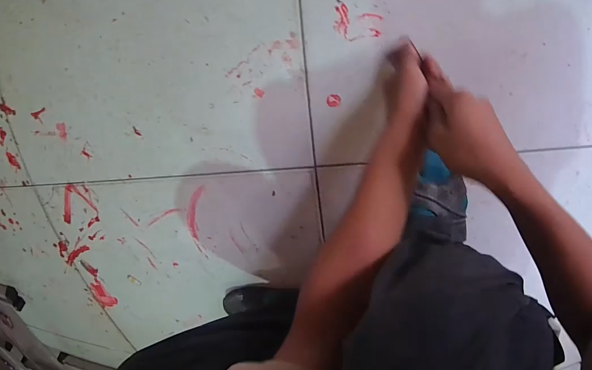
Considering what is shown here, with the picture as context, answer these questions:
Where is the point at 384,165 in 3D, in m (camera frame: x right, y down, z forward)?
(0.091, -0.019, 0.353)

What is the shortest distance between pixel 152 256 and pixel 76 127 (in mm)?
295

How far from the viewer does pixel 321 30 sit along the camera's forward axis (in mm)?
409

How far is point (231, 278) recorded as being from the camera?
664mm

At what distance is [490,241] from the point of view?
57.7cm

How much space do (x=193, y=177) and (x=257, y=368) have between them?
0.335 meters

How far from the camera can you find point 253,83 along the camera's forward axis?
1.495ft

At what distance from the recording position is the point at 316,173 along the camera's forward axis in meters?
0.522

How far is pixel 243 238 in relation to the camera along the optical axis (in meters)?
0.605

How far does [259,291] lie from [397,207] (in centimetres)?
40.8

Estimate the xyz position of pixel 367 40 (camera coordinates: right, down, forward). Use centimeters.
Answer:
(8.8, -18.3, 41.0)

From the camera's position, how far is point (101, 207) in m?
0.607

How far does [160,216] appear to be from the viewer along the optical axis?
1.964 feet

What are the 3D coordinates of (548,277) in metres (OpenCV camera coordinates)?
(0.252, 0.101, 0.280)

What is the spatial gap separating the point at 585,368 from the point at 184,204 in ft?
1.982

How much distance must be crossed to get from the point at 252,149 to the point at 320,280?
23.5 centimetres

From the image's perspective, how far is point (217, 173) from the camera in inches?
21.27

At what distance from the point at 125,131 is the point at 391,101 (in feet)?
1.334
